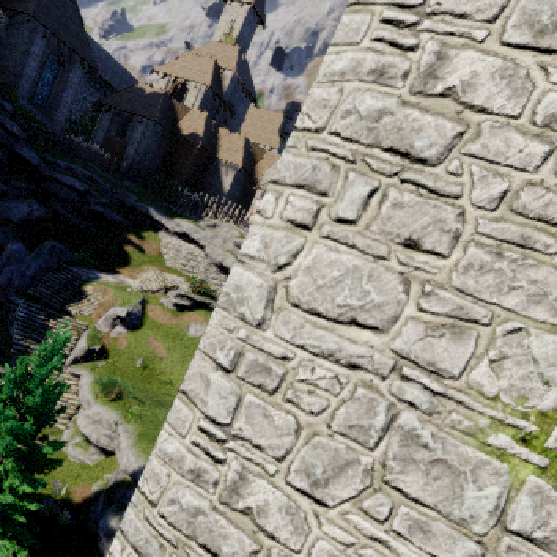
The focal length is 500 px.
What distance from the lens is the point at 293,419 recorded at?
407 centimetres

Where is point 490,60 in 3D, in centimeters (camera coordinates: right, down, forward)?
(147, -152, 410)

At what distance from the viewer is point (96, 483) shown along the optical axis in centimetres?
1716

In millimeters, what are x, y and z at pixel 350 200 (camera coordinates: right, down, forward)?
(535, -584, 4231)

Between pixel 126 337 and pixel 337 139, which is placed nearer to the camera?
pixel 337 139

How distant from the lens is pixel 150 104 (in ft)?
150

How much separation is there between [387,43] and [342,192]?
3.87ft

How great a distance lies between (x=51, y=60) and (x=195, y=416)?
132 ft

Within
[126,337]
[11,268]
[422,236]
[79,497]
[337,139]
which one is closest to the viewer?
[422,236]

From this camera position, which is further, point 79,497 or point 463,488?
point 79,497

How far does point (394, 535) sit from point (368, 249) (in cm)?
219

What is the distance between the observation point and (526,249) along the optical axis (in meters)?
3.81

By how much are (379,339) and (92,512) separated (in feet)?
49.9

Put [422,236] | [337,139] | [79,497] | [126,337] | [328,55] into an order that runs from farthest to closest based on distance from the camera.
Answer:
1. [126,337]
2. [79,497]
3. [328,55]
4. [337,139]
5. [422,236]

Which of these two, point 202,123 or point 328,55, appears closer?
point 328,55

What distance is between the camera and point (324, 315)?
163 inches

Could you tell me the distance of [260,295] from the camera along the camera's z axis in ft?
14.2

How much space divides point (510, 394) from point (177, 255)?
36.6 m

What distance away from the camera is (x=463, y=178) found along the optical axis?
13.2ft

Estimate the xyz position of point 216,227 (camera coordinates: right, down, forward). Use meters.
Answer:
(-5.00, -3.72, 39.33)

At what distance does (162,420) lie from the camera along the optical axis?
799 inches

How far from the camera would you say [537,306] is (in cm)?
372

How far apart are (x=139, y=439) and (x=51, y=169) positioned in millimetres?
26411
